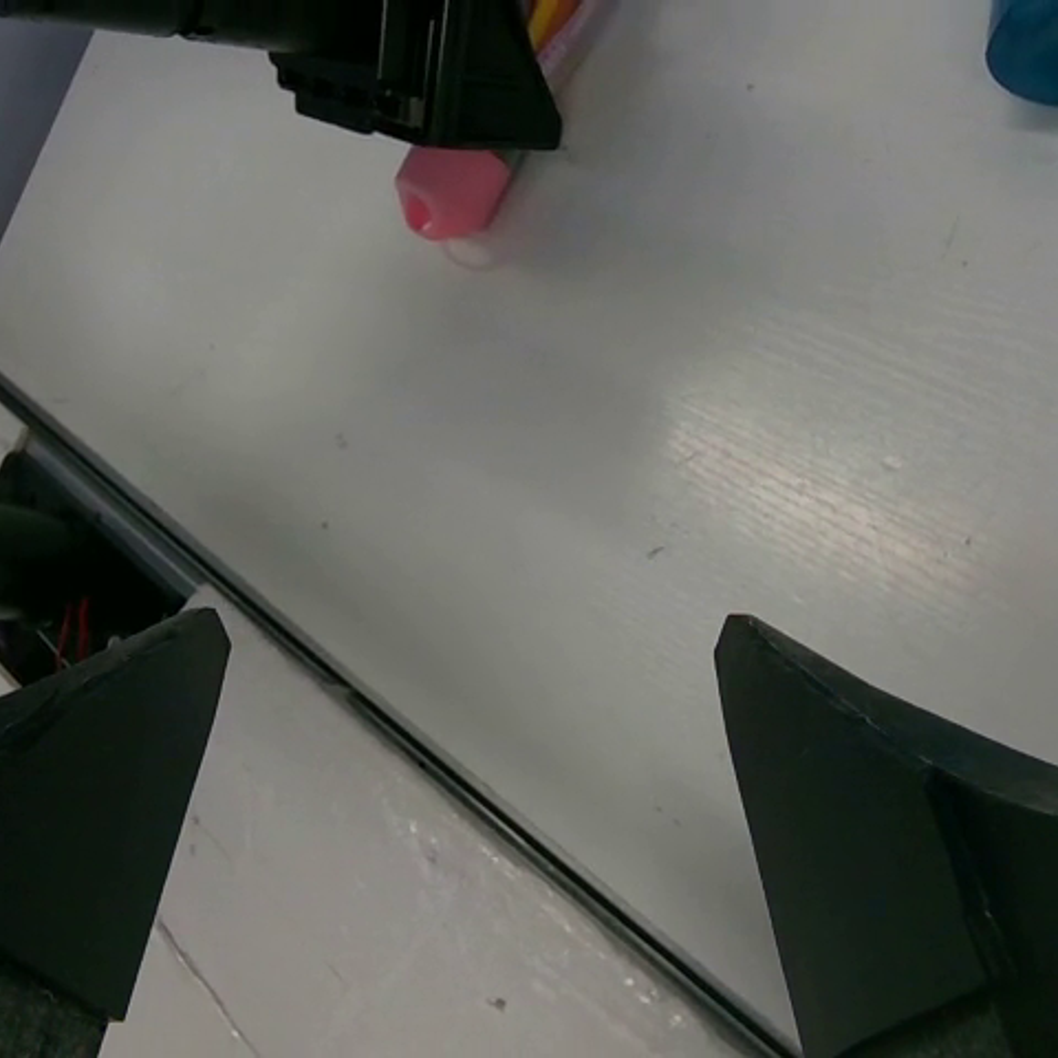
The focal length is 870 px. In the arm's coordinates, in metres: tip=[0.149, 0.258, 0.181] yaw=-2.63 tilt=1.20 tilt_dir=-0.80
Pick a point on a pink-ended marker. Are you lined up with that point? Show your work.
Pink-ended marker: at (448, 188)
Spot straight below the gripper: (762, 684)
Offset right in the picture ≈ -0.104 m
Offset up in the picture ≈ 0.204 m
Picture right, in the arm's axes = (cos(yaw), sin(yaw)) = (cos(-2.63), sin(-2.63)) = (-0.872, -0.490)
Picture up, in the arm's axes = (-sin(yaw), cos(yaw)) = (0.490, -0.872)
Move = offset right · picture right + offset up · picture up = -0.104 · (-0.872, -0.490) + 0.204 · (0.490, -0.872) = (0.191, -0.127) m
New position = tip + move = (0.149, 0.258) + (0.191, -0.127) = (0.340, 0.131) m
Length of the move = √(0.191² + (-0.127)²) = 0.229 m
Lined up (within 0.02 m)? 0.229 ≥ 0.02, so no
